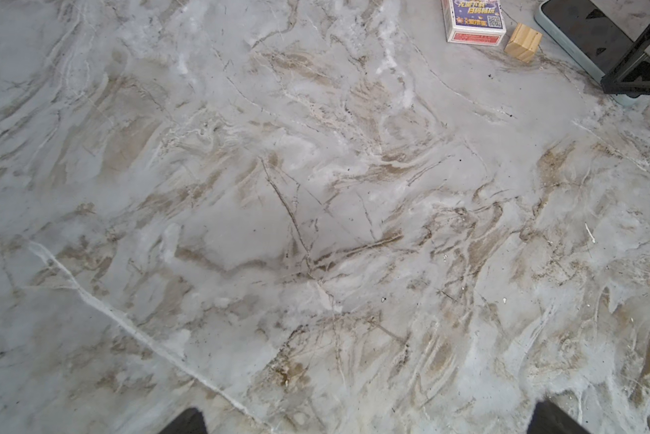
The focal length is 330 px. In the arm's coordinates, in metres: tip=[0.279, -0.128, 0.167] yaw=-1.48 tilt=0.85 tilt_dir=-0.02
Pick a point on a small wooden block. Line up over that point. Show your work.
Small wooden block: pixel (526, 39)
Where the gripper would land: (336, 399)
Offset right in the picture ~ 0.197 m
Offset up in the picture ~ 0.332 m
Picture right, in the arm's axes = (cos(yaw), sin(yaw)) = (cos(-1.48), sin(-1.48)) = (0.091, -0.996)
Picture up, in the arm's axes = (-sin(yaw), cos(yaw)) = (0.996, 0.091)
Move = offset right * picture right + offset up * picture up = 0.197 * (0.091, -0.996) + 0.332 * (0.996, 0.091) = (0.349, -0.166) m
New position = tip + move = (0.279, -0.128) + (0.349, -0.166) = (0.628, -0.294) m
Distance to move = sqrt(0.349**2 + (-0.166)**2) = 0.386 m
Lined up before moving (within 0.02 m)? 0.386 >= 0.02, so no
